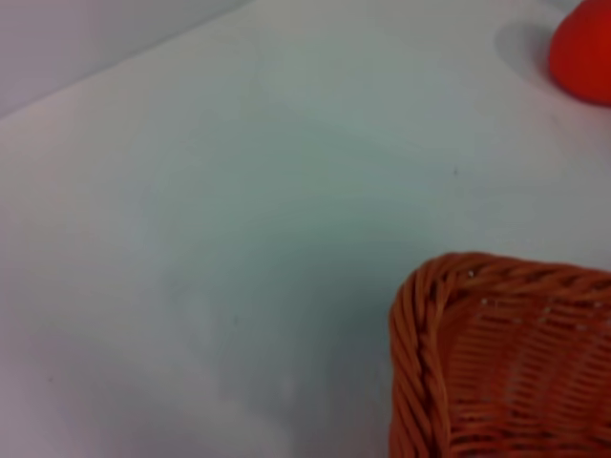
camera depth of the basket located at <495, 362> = 253 mm
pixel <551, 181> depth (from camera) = 347 mm
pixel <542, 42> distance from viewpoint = 424 mm
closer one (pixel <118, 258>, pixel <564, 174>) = Pixel <118, 258>
